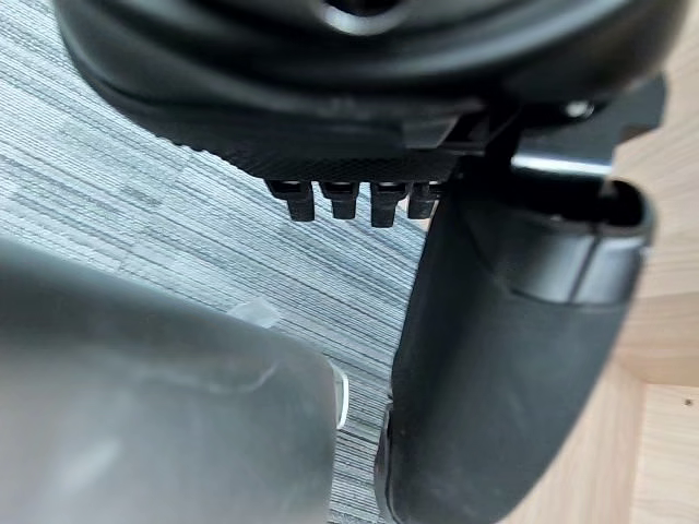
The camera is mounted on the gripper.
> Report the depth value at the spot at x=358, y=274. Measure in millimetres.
About 554 mm
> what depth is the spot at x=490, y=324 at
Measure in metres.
About 0.050 m
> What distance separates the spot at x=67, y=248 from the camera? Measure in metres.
About 0.397 m
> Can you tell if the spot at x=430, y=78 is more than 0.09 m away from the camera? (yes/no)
No
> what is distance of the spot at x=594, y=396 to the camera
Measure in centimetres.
About 60.3 cm
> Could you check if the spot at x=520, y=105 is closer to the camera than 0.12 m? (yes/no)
Yes
